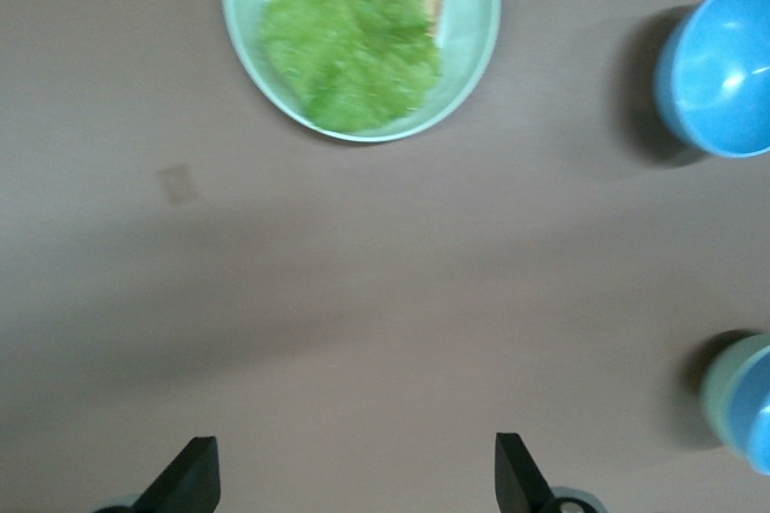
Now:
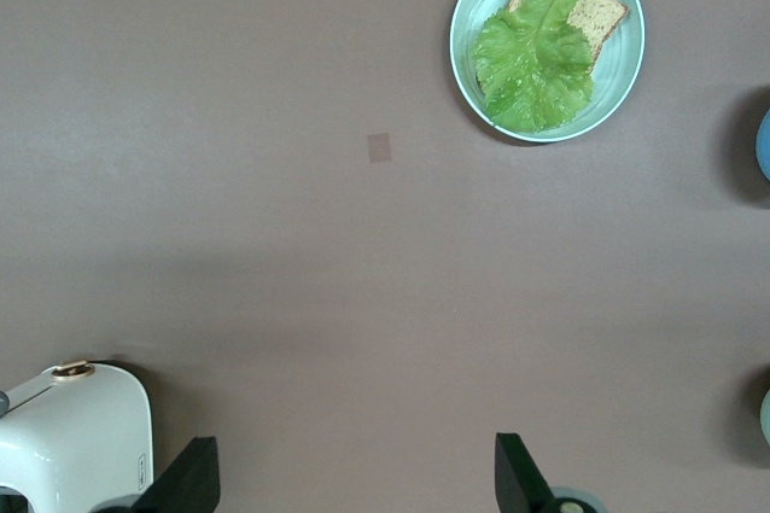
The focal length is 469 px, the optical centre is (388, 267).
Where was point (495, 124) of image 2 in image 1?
[322, 129]
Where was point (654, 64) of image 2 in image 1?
[518, 7]
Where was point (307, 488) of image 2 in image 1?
out of view
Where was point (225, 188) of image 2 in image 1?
out of view
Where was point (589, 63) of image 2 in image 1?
[426, 23]
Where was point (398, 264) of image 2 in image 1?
[248, 327]
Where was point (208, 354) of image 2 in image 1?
[30, 489]
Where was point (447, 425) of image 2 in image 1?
[357, 493]
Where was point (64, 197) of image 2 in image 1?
out of view
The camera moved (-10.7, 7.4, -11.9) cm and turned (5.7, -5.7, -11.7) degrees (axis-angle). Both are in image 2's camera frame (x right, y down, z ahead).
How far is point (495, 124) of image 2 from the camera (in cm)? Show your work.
Match in image 1: (322, 129)
Lens distortion: small
With the camera's turn undone = (322, 129) rotated by (-5.7, 5.7, 11.7) degrees = (394, 173)
Parallax in x = 394 - 495 = -101 px
Pixels from centre = 394 - 388 = 6 px
Depth = (focal length * move right - pixels from centre * move ahead) / parallax = (469 * (-10.7) - 6 * (-11.9)) / (-101) = (-5018.3 - (-71.4)) / (-101) = -4946.9 / (-101) = 49.0 cm
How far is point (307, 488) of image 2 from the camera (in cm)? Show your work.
Match in image 1: out of view, so can't triangulate
Depth: about 57.8 cm
